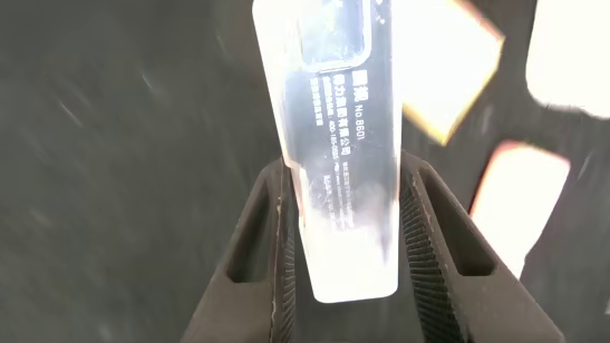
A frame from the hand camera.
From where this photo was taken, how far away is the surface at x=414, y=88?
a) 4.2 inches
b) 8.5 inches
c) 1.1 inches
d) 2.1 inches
b
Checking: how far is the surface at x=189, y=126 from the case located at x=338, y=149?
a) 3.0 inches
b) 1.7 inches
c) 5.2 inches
c
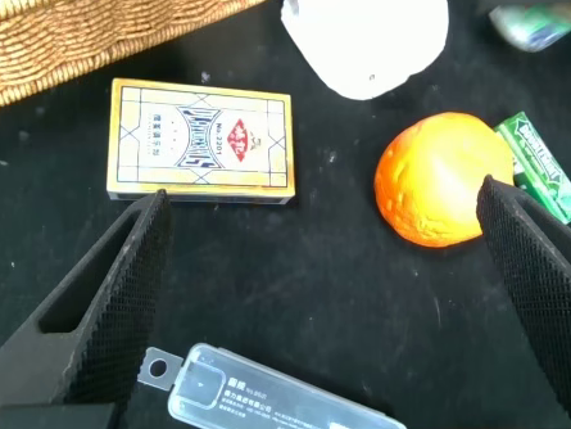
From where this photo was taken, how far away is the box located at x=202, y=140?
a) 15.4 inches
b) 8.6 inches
b
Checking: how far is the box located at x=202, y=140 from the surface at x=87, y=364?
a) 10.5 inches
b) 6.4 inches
b
